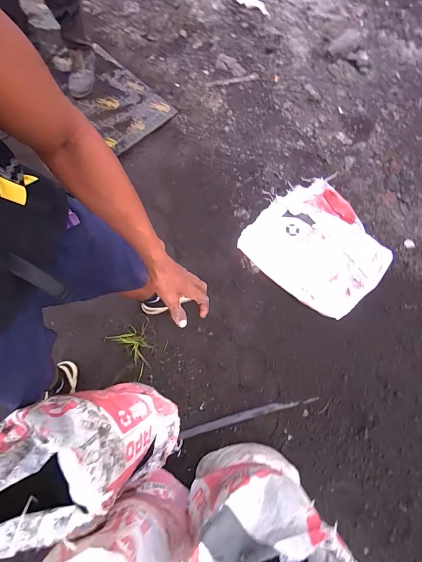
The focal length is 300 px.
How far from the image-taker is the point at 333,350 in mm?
1242

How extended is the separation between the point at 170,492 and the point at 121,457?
0.329 metres

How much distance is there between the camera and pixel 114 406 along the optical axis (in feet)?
2.919

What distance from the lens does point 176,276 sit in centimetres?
56.8

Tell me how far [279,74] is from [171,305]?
1664 millimetres

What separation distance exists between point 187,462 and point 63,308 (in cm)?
79.7

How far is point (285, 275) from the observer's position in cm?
133.2

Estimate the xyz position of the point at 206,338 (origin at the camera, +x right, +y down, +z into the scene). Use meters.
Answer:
(-0.013, 0.244, 1.301)

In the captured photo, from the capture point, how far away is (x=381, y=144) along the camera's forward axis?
147.6 cm

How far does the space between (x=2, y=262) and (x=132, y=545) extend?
0.625 metres

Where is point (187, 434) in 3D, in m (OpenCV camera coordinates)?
(-0.086, 0.596, 1.208)

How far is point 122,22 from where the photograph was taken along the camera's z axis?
5.502 ft

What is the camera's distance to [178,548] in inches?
32.40

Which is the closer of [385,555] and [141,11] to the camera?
[385,555]

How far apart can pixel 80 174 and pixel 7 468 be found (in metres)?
0.636

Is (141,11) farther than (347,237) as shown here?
Yes

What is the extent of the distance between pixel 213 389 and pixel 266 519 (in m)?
0.633

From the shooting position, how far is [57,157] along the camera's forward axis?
15.02 inches

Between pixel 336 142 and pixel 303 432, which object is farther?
pixel 336 142

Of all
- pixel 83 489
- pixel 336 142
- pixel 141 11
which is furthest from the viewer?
pixel 141 11

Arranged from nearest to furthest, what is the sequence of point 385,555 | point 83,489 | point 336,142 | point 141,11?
point 83,489 → point 385,555 → point 336,142 → point 141,11

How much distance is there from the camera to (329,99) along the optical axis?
1532mm

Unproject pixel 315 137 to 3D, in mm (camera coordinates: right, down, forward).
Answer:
(554, -759, 1502)
